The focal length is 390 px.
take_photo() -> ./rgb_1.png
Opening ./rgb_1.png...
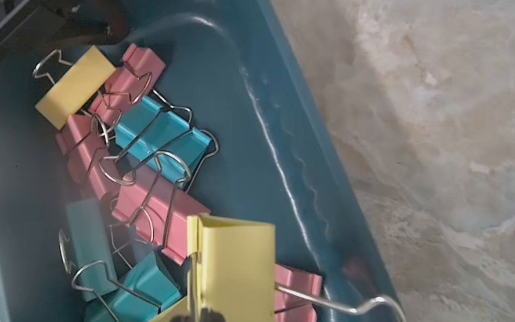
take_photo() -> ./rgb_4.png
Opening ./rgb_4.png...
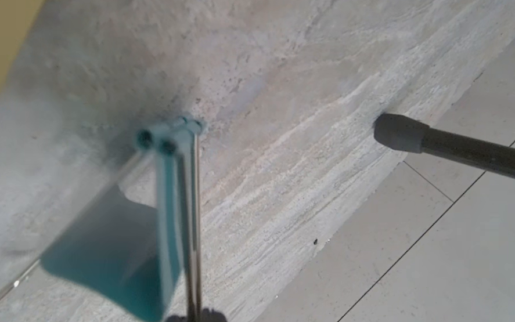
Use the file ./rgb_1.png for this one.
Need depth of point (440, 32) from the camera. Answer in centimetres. approximately 26.1 cm
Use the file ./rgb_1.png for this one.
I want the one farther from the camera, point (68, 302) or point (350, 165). point (350, 165)
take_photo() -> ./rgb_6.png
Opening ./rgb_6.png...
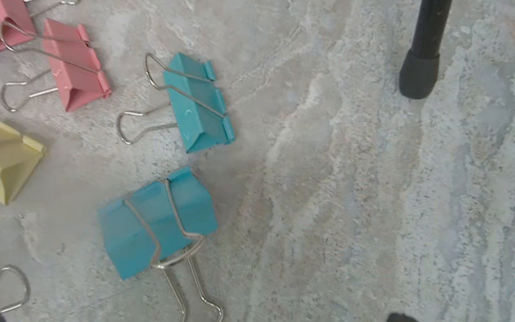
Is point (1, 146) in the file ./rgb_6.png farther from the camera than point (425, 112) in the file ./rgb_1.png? no
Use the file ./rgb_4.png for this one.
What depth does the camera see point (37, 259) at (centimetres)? approximately 11.5 cm
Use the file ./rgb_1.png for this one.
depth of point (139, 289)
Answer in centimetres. approximately 21.9 cm
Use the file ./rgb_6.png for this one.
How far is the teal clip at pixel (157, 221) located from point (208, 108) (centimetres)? approximately 6.6 cm
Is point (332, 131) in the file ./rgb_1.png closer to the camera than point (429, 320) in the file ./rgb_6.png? no
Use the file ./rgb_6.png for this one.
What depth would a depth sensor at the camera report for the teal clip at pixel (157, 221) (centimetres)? approximately 17.4 cm
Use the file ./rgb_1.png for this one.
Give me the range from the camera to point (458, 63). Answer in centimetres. approximately 25.9 cm
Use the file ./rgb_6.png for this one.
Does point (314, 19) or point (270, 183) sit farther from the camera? point (314, 19)
